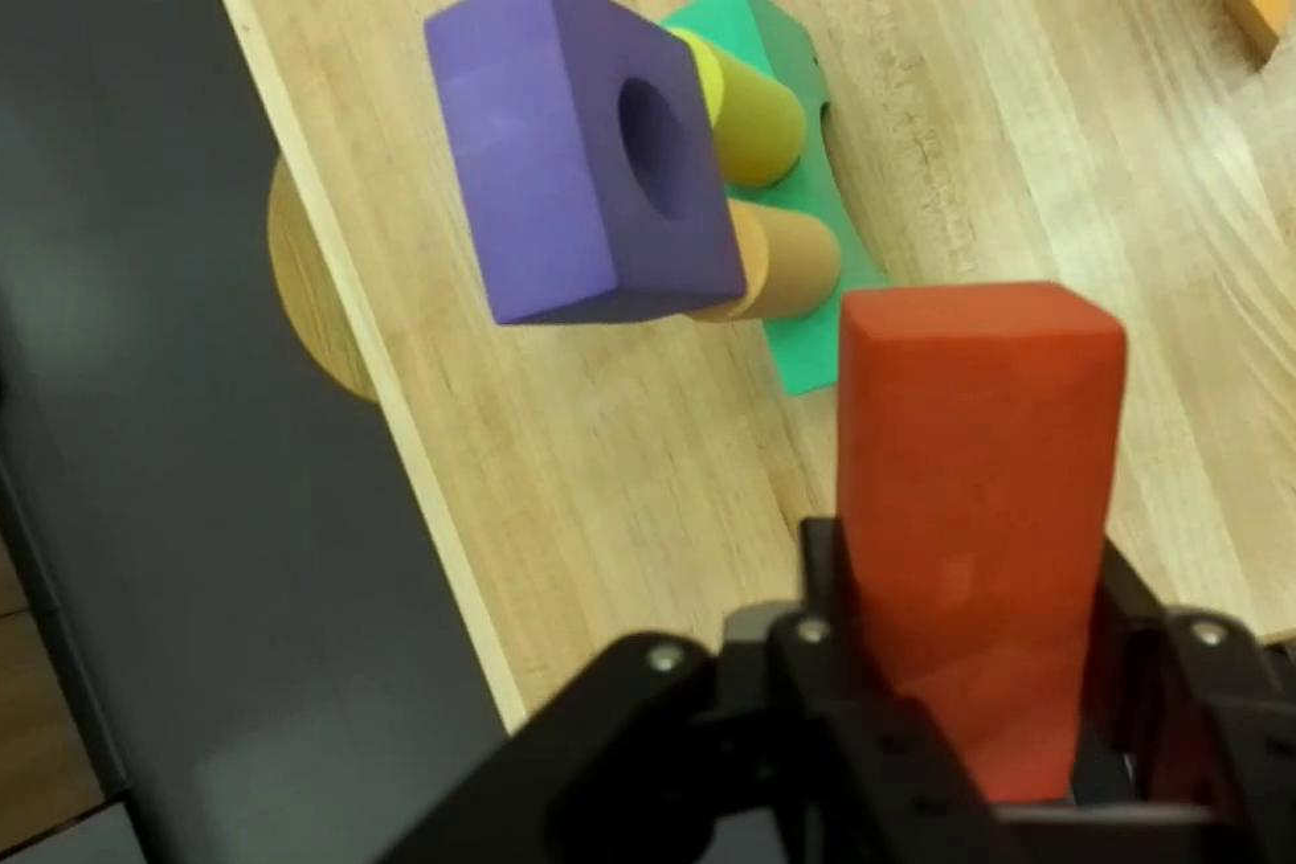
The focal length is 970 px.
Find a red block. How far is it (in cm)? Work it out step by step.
Position in the image: (977, 504)
Endpoints: (845, 540), (1103, 544)
Size in the image = sqrt((1103 - 845)^2 + (544 - 540)^2) = 258 px
Physical size ≈ 3.8 cm
Distance from the camera = focal length * physical size / size in the image = 970 * 3.8 / 258 = 14.3 cm
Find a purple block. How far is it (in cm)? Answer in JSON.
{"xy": [527, 159], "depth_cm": 22.4}
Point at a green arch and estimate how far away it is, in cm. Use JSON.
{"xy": [816, 352], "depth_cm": 36.6}
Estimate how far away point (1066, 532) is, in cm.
14.3
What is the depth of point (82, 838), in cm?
216.3
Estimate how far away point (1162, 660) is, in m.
0.124
